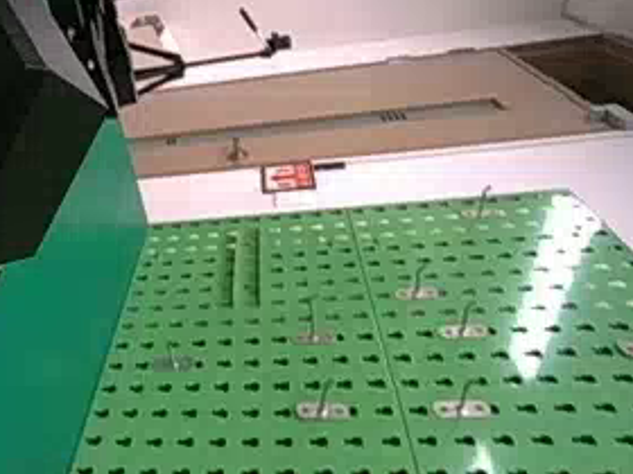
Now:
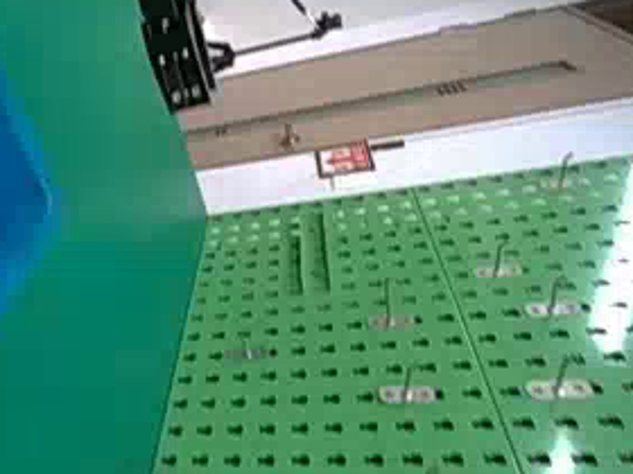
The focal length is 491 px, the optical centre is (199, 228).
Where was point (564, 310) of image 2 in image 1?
[473, 333]
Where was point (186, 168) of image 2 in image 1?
[130, 178]
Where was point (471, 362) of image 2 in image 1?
[385, 380]
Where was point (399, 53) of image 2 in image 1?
[347, 78]
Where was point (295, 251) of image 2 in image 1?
[229, 264]
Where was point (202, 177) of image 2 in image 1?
[148, 185]
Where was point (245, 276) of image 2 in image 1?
[179, 286]
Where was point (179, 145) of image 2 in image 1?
[126, 156]
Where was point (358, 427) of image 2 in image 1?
[273, 442]
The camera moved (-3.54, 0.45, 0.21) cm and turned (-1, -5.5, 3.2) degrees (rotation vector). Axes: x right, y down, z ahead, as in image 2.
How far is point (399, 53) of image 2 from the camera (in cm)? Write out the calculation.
Match in image 1: (347, 78)
Lens distortion: small
Corrected for the turn = (347, 78) rotated by (1, 5.5, -3.2) degrees = (392, 54)
Disparity in x = 392 − 399 = -7 px, too small to triangulate
Estimated depth ≈ 225.2 cm
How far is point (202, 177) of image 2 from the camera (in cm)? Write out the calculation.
Match in image 1: (148, 185)
Lens distortion: small
Corrected for the turn = (148, 185) rotated by (1, 5.5, -3.2) degrees = (193, 178)
Disparity in x = 193 − 202 = -9 px, too small to triangulate
Estimated depth ≈ 175.4 cm
